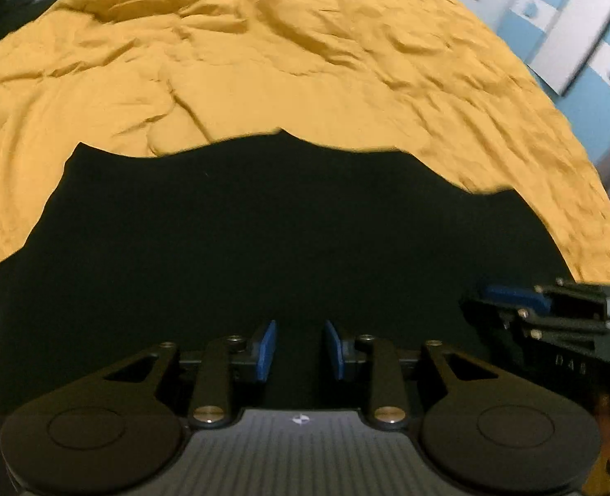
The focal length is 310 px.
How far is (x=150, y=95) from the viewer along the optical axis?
0.892ft

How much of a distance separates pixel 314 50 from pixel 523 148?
38.9 centimetres

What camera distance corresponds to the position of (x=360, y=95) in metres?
0.379

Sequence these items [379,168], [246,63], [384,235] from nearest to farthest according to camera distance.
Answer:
[384,235] < [379,168] < [246,63]

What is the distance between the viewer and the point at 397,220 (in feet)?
0.789

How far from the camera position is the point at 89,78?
0.872ft

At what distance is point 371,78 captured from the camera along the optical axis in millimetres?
418

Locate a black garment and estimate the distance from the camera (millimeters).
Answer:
(281,240), 201 millimeters

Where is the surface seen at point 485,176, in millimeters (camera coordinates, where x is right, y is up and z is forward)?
(241, 96, 351)

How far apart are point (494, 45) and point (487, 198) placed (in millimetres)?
501

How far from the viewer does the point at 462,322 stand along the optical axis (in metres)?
0.194

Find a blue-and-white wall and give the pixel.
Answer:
[594,107]

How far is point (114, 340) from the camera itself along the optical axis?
0.133 m

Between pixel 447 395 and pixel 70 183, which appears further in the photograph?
pixel 70 183

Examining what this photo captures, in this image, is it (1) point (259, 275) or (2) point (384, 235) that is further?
(2) point (384, 235)

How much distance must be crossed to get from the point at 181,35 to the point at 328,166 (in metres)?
0.387

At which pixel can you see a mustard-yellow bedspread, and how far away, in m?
[257,72], 0.354 m

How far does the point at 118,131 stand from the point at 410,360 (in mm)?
289

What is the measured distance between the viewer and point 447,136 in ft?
1.252

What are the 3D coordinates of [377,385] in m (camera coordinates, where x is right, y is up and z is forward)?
(0.018, -0.035, 0.070)
